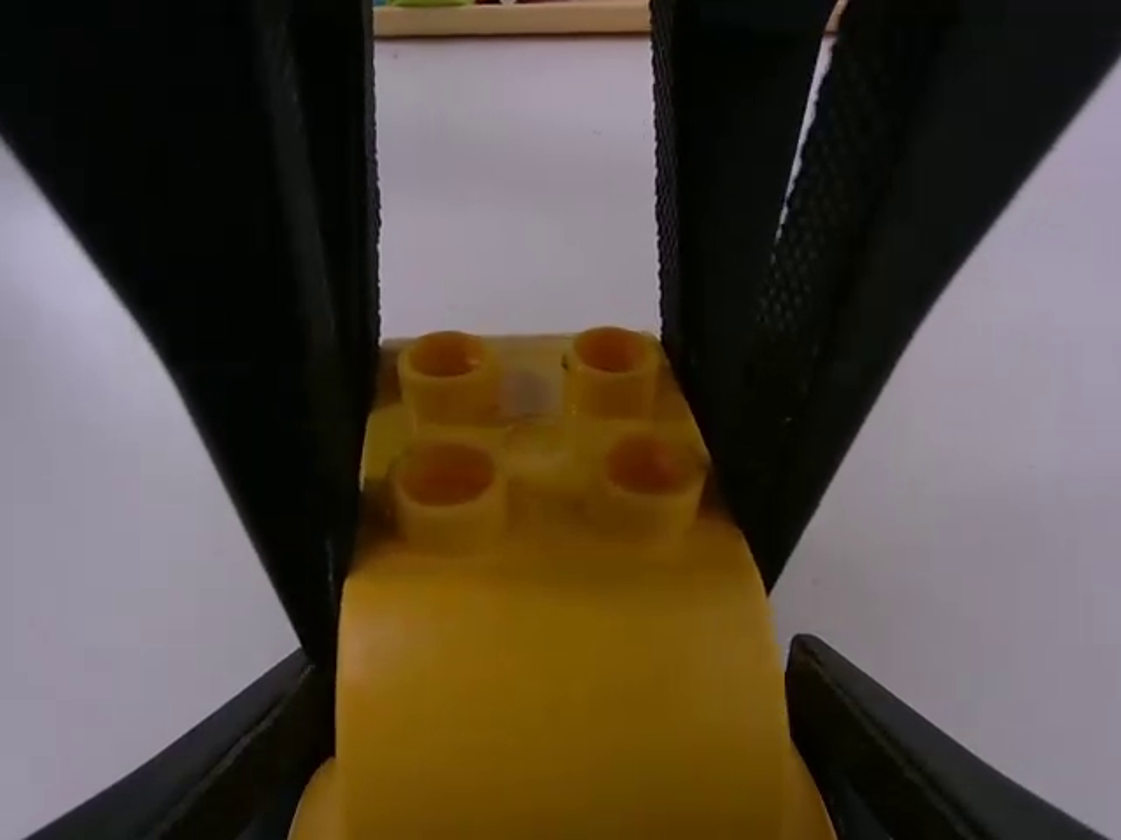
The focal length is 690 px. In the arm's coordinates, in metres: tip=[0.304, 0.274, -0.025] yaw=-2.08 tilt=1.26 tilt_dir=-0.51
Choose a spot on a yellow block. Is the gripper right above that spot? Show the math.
Yellow block: at (563, 665)
Where the gripper would land: (567, 679)
Gap right in the picture ≈ 0.000 m
Gap up in the picture ≈ -0.020 m, ignoring height (the point only appears above the landing spot because of the viewpoint)
Picture right, in the arm's axes = (cos(yaw), sin(yaw)) = (cos(-2.08), sin(-2.08)) = (-0.487, -0.873)
Picture up, in the arm's axes = (-sin(yaw), cos(yaw)) = (0.873, -0.487)
Move = gap right × picture right + gap up × picture up = 0.000 × (-0.487, -0.873) + (-0.020) × (0.873, -0.487) = (-0.017, 0.010) m
Goal = tip + move = (0.304, 0.274) + (-0.017, 0.010) = (0.287, 0.284) m
Distance to move = √((-0.017)² + 0.010²) = 0.01972 m
Lined up (within 0.02 m)? 0.01972 < 0.02, so yes
